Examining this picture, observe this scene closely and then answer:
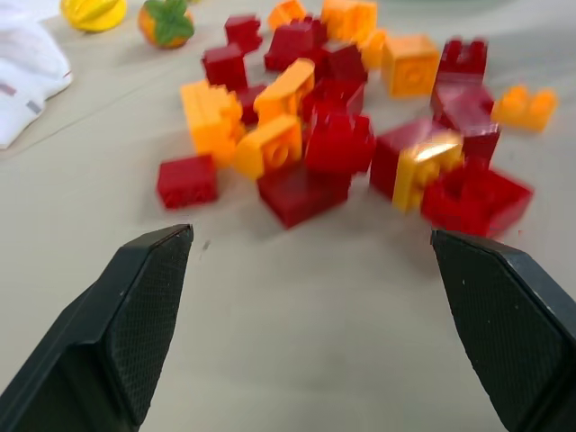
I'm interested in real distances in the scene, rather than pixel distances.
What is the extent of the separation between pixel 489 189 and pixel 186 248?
0.126 metres

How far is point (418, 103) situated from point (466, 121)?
6.5 centimetres

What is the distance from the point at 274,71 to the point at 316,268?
20.9cm

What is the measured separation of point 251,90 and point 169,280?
205 millimetres

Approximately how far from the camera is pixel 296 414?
10.7cm

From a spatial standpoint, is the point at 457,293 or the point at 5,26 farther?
the point at 5,26

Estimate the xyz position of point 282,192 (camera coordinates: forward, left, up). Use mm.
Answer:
(172, 3, 12)

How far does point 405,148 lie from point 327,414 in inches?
4.48

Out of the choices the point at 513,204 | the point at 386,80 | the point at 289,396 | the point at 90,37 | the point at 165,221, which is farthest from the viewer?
the point at 90,37

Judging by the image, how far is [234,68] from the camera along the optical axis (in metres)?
0.263

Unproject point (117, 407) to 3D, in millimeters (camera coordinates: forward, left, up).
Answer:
(63, 31, -34)

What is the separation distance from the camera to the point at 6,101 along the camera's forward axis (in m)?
0.276

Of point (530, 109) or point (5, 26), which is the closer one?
point (530, 109)

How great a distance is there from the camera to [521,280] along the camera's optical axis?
6.7 centimetres

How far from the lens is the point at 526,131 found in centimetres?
20.8

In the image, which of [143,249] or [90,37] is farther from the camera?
[90,37]

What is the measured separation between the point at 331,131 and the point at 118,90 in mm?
241

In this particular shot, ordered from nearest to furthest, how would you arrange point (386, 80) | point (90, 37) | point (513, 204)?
point (513, 204), point (386, 80), point (90, 37)

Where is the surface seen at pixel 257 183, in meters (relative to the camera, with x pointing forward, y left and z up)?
(0.180, 0.015, 0.017)

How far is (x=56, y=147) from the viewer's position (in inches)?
10.17

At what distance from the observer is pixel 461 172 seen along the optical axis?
15.8 centimetres

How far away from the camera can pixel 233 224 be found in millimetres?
180

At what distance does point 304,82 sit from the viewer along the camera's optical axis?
0.712 ft
